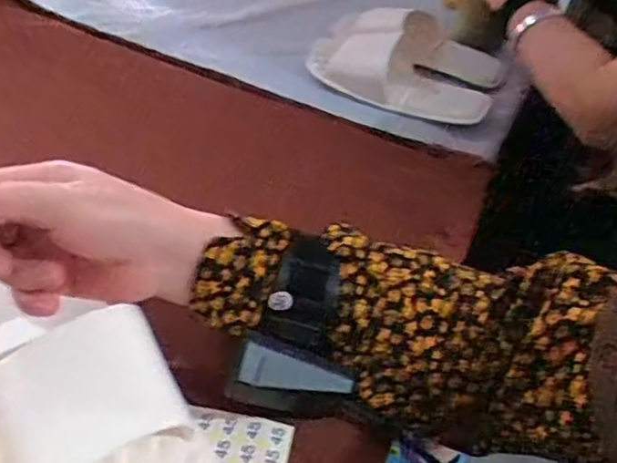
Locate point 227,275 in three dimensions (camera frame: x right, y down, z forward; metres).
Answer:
(-0.044, 0.024, 0.337)

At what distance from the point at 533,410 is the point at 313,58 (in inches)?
23.15

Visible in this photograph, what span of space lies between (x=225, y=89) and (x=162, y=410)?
37.4 centimetres

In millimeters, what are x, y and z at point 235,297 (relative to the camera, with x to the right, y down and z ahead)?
(-40, 36, 341)

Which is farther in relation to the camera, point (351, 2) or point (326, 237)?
point (351, 2)

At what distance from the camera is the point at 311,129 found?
595 mm

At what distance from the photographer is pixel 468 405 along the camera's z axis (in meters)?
0.362

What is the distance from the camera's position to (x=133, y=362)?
12.84 inches

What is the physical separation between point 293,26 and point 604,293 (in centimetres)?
64.4

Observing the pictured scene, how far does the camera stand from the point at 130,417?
0.314 meters

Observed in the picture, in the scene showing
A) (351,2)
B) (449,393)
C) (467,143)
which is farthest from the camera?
(351,2)

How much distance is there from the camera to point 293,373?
13.33 inches

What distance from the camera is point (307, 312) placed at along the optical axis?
1.148 feet

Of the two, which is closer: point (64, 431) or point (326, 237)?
point (64, 431)

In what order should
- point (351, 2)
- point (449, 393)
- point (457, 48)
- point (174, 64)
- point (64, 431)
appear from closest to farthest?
point (64, 431) < point (449, 393) < point (174, 64) < point (457, 48) < point (351, 2)

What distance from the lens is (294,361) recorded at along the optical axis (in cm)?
34.1

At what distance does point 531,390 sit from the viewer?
1.100 feet

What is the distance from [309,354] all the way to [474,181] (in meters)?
0.295

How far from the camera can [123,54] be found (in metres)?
0.630

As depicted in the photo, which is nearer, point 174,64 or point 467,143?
point 174,64

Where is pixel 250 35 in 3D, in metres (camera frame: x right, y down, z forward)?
(-0.081, -0.271, 0.859)

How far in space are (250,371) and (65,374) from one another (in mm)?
95

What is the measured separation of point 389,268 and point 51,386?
195 mm
